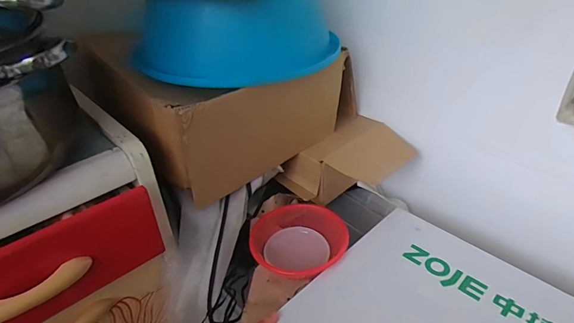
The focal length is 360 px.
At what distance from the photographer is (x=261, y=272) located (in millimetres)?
629

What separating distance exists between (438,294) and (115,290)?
0.482m

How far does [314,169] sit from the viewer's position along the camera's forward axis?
2.356ft

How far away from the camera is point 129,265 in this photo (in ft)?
1.684

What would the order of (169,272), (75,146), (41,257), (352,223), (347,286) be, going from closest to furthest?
(41,257) → (75,146) → (347,286) → (169,272) → (352,223)

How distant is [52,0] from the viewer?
0.386m

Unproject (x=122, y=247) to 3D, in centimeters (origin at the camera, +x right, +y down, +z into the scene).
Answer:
(-22.4, 11.6, 49.4)

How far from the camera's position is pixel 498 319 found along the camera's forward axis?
1.682 feet

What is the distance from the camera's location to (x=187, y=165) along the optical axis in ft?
1.799

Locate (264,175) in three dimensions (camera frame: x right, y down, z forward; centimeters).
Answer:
(-4.2, 2.6, 68.1)

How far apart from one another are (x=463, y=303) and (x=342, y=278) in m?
0.179

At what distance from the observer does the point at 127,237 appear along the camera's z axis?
49.5 cm

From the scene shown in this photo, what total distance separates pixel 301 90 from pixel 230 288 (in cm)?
36.4

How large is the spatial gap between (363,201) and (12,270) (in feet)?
1.996

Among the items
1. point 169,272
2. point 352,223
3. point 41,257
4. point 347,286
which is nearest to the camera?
point 41,257

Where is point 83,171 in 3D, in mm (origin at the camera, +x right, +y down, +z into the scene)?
(-258, 12, 461)

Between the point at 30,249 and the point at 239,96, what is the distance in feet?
1.099

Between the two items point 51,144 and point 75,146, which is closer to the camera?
point 51,144

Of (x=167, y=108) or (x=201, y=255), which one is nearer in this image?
(x=167, y=108)

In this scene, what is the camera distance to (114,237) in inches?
18.91

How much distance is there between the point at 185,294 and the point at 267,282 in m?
0.152

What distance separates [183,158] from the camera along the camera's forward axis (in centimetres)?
53.8

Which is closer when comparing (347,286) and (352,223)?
(347,286)
